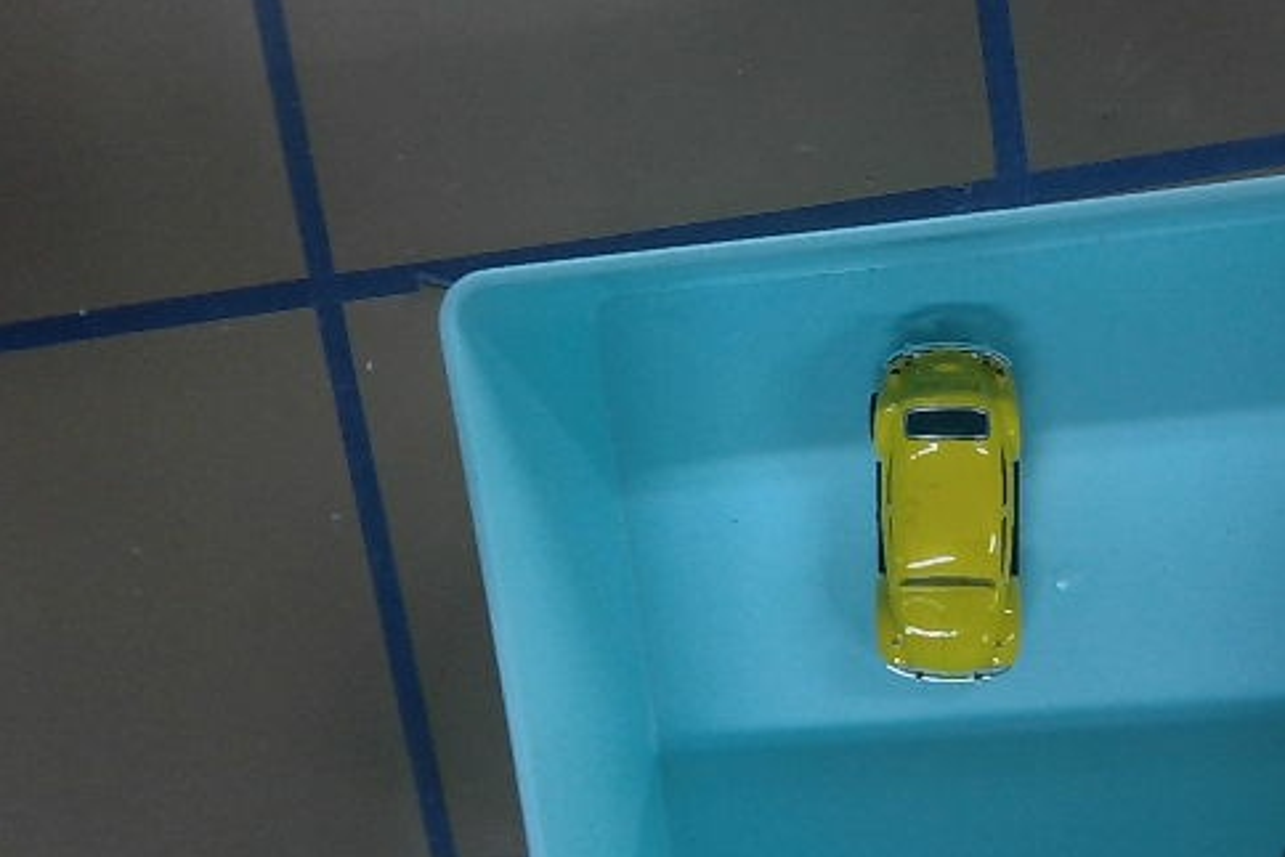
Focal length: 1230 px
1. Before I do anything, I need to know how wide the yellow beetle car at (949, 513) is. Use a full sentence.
The real-world width of the yellow beetle car at (949, 513) is close to 4.4 cm.
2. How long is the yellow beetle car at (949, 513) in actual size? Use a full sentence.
Physically, the yellow beetle car at (949, 513) is about 10.9 cm in length.
